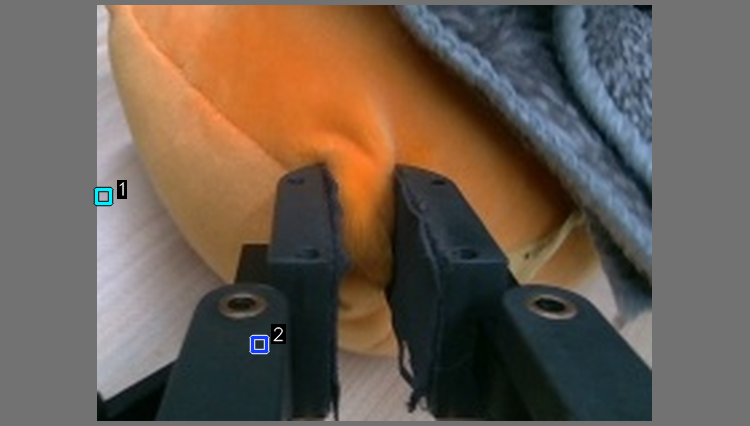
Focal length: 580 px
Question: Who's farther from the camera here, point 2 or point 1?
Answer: point 1

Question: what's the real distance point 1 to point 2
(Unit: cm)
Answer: 12.3

